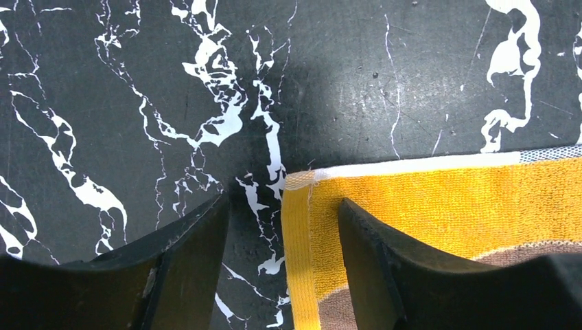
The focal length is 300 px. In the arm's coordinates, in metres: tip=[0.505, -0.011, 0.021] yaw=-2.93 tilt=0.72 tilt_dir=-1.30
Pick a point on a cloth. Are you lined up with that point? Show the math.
Cloth: at (488, 205)
Where the gripper would land, going straight down: (281, 204)
Gap right in the image ≈ 0.102 m
Gap up in the image ≈ 0.001 m
Image right, in the arm's axes = (cos(yaw), sin(yaw)) = (cos(-2.93), sin(-2.93)) = (-0.978, -0.210)
Image up, in the arm's axes = (-sin(yaw), cos(yaw)) = (0.210, -0.978)
Move = gap right * image right + gap up * image up = 0.102 * (-0.978, -0.210) + 0.001 * (0.210, -0.978) = (-0.100, -0.022) m
Target = tip + move = (0.505, -0.011) + (-0.100, -0.022) = (0.405, -0.033) m
Distance to move = sqrt((-0.100)^2 + (-0.022)^2) = 0.102 m
Lined up (within 0.02 m)? 0.102 >= 0.02, so no
